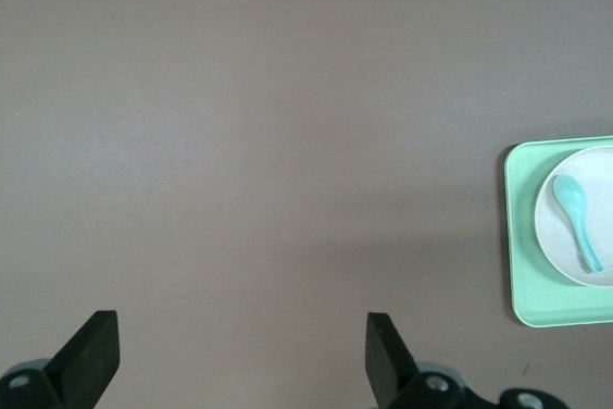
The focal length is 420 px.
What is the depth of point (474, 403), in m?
0.104
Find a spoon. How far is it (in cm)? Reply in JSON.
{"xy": [567, 191], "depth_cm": 58.3}
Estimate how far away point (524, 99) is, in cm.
59.9
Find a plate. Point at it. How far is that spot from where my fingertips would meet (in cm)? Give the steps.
Where the fingertips would meet: pixel (242, 340), depth ≈ 16.4 cm
Plate: pixel (589, 165), depth ≈ 59.0 cm
Ahead = object depth − fingertip depth = 59.0 − 16.4 = 42.6 cm
Right of the fingertips ≈ 46.4 cm
Down from the fingertips ≈ -8.3 cm
Total distance = √(ahead² + right² + down²) = √(42.6² + 46.4² + (-8.3)²) = 63.5 cm
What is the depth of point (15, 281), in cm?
60.0
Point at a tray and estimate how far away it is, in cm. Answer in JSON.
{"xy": [546, 298], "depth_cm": 60.0}
